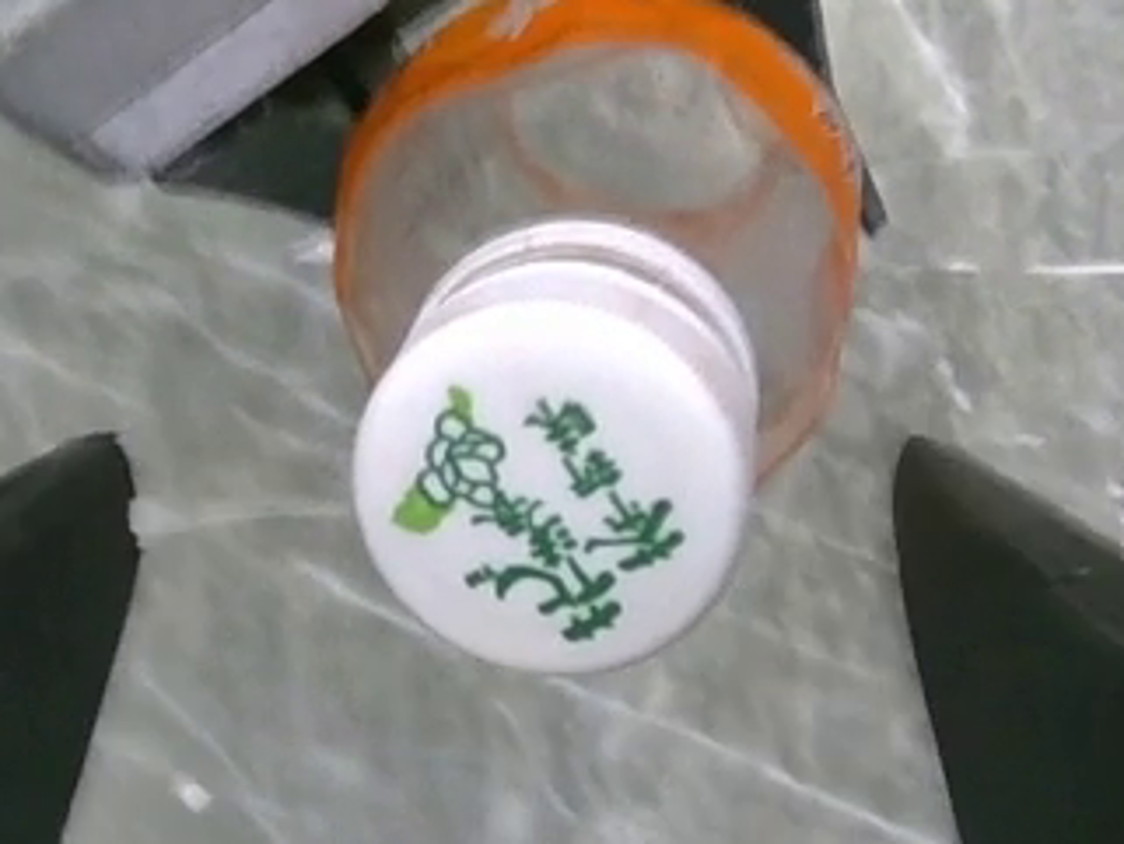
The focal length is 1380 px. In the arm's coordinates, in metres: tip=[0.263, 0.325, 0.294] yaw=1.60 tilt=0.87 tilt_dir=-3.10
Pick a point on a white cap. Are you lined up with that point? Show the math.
White cap: pixel (558, 429)
Where the gripper would land if lowered vertically: (508, 471)
Error right in the picture ~ 0.006 m
Error up in the picture ~ 0.010 m
Picture right, in the arm's axes = (cos(yaw), sin(yaw)) = (cos(1.60), sin(1.60)) = (-0.029, 1.000)
Picture up, in the arm's axes = (-sin(yaw), cos(yaw)) = (-1.000, -0.029)
Move = error right * picture right + error up * picture up = 0.006 * (-0.029, 1.000) + 0.010 * (-1.000, -0.029) = (-0.010, 0.006) m
New position = tip + move = (0.263, 0.325) + (-0.010, 0.006) = (0.253, 0.331) m
Length of the move = sqrt((-0.010)**2 + 0.006**2) = 0.012 m
Lined up (within 0.02 m)? 0.012 < 0.02, so yes
